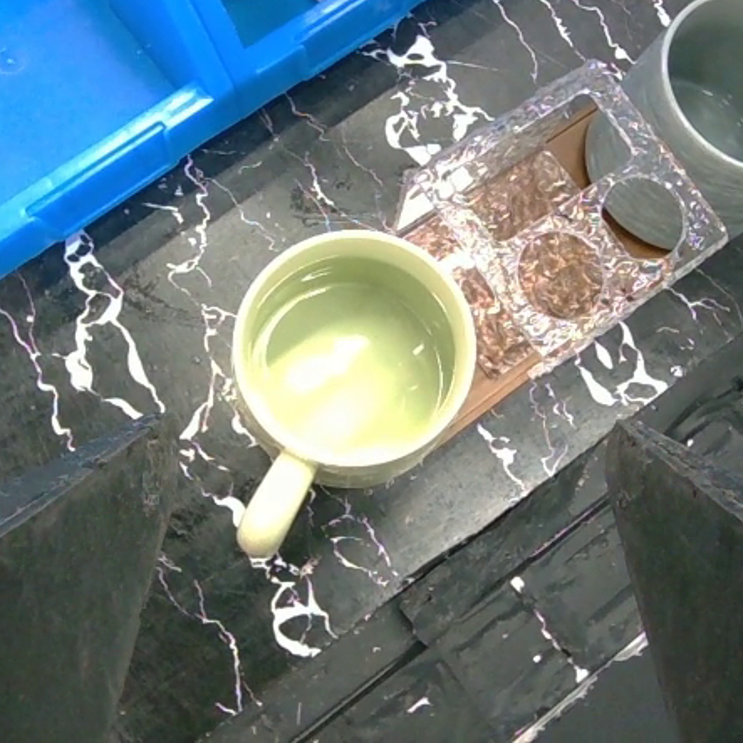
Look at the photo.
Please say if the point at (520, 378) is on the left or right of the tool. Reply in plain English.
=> From the hand's current position, the point at (520, 378) is to the right.
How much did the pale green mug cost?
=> Can't tell from the photo.
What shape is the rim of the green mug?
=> Round.
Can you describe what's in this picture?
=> A pale green mug sits on a black marble-patterned surface beside a clear textured holder on a brown base, with a grey cup and a blue plastic bin nearby and dark gripper jaws at the bottom edges.
